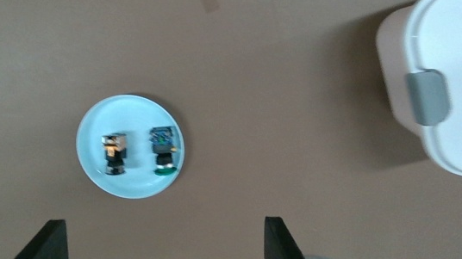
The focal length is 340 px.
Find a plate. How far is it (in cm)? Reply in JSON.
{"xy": [96, 163], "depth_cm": 59.9}
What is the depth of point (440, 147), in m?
0.393
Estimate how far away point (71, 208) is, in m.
0.622
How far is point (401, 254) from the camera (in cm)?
58.0
